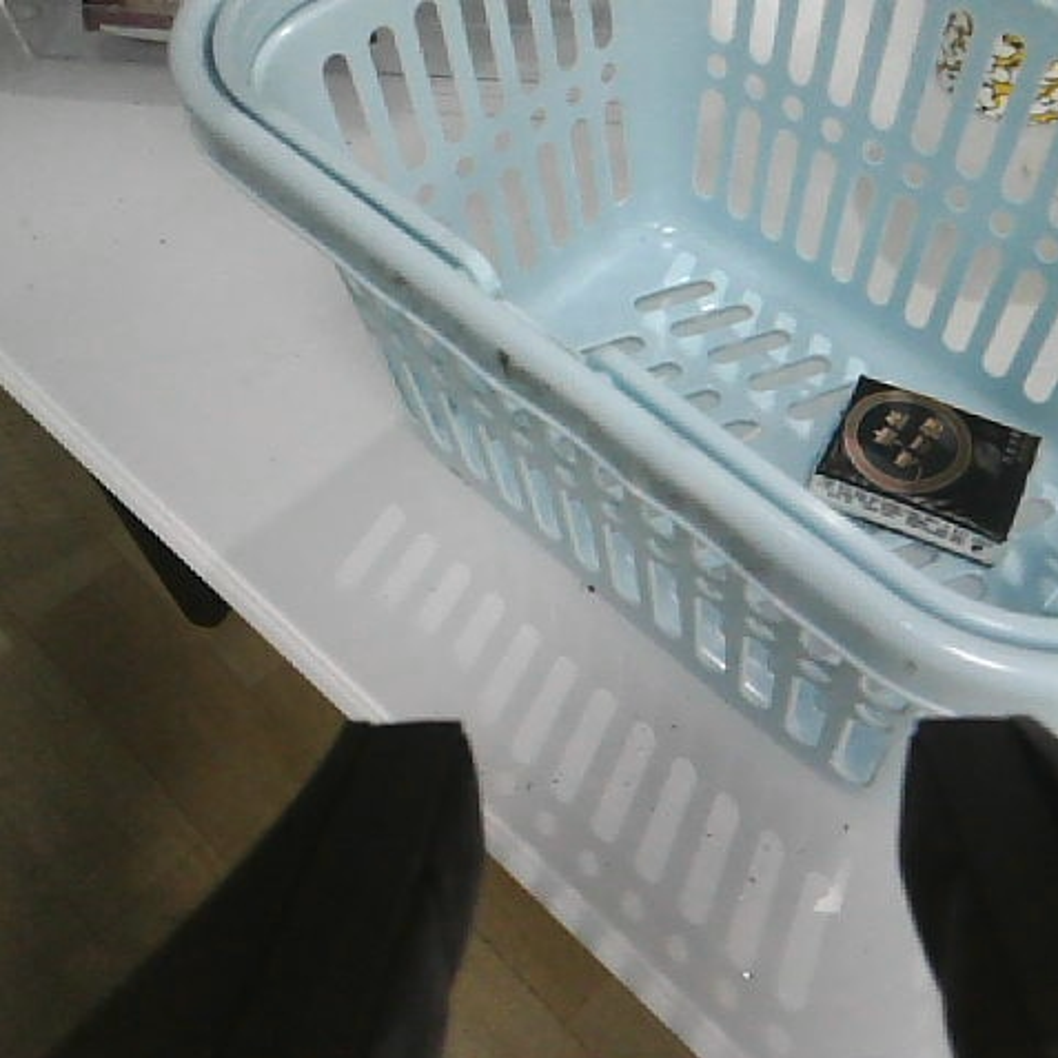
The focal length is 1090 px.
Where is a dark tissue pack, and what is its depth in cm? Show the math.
Position in the image: (921, 466)
Edge pixels: (834, 436), (1020, 503)
Apparent size = √((1020 − 834)² + (503 − 436)²) = 198 px
Actual size ≈ 7.1 cm
Distance from the camera = focal length × actual size / apparent size = 1090 × 7.1 / 198 = 39.1 cm
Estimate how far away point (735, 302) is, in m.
0.485
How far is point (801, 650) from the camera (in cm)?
29.2
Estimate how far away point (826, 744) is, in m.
0.340
